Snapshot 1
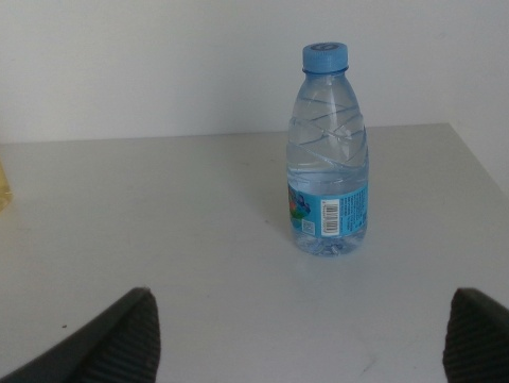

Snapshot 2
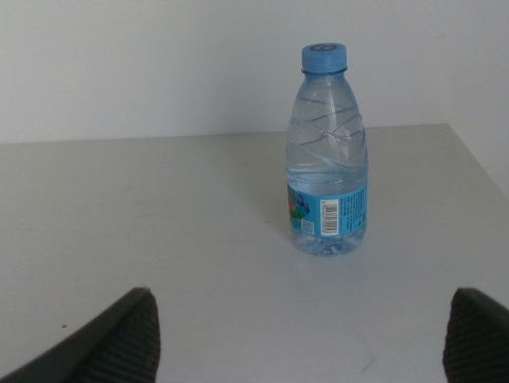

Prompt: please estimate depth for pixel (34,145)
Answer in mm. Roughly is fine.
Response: Looks like 665 millimetres.

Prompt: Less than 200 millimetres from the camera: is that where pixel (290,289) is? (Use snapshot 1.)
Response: Nope

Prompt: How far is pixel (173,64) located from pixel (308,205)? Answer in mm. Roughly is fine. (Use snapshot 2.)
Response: ~319 millimetres

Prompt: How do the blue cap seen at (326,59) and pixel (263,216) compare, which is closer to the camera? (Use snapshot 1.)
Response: That would be the blue cap seen at (326,59).

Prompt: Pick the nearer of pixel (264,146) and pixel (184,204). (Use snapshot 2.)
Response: Should be pixel (184,204).

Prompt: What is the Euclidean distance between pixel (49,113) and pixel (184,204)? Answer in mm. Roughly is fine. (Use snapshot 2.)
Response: roughly 275 millimetres

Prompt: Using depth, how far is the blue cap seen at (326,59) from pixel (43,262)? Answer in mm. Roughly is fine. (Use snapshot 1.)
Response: They're about 296 millimetres apart.

